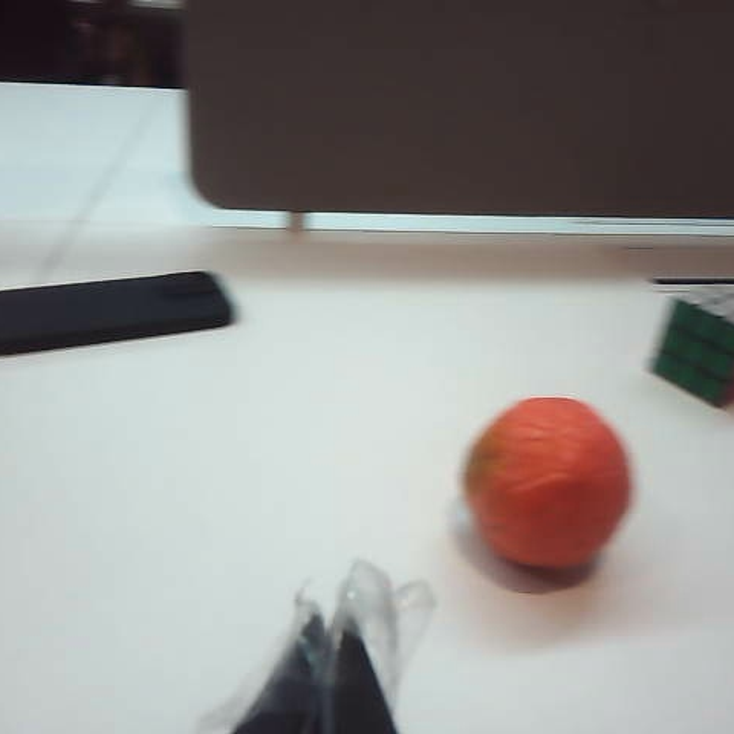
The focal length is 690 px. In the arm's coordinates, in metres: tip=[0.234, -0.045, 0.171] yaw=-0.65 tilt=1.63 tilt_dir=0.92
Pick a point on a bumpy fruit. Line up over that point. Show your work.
Bumpy fruit: pixel (548, 482)
Where the gripper would land: below the image
Error right in the image ≈ 0.072 m
Error up in the image ≈ 0.163 m
Image right, in the arm's axes = (cos(yaw), sin(yaw)) = (cos(-0.65), sin(-0.65)) = (0.796, -0.605)
Image up, in the arm's axes = (-sin(yaw), cos(yaw)) = (0.605, 0.796)
Move = error right * image right + error up * image up = 0.072 * (0.796, -0.605) + 0.163 * (0.605, 0.796) = (0.156, 0.086) m
Target = tip + move = (0.234, -0.045) + (0.156, 0.086) = (0.390, 0.041) m
Length of the move = sqrt(0.156^2 + 0.086^2) = 0.178 m
Already lined up (within 0.02 m)? 0.178 >= 0.02, so no
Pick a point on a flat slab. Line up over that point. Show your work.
Flat slab: pixel (106, 309)
Where the gripper would land: below the image
Error right in the image ≈ -0.191 m
Error up in the image ≈ 0.384 m
Image right, in the arm's axes = (cos(yaw), sin(yaw)) = (cos(-0.65), sin(-0.65)) = (0.796, -0.605)
Image up, in the arm's axes = (-sin(yaw), cos(yaw)) = (0.605, 0.796)
Move = error right * image right + error up * image up = -0.191 * (0.796, -0.605) + 0.384 * (0.605, 0.796) = (0.080, 0.421) m
Target = tip + move = (0.234, -0.045) + (0.080, 0.421) = (0.314, 0.376) m
Length of the move = sqrt(0.080^2 + 0.421^2) = 0.429 m
Already lined up (within 0.02 m)? 0.429 >= 0.02, so no
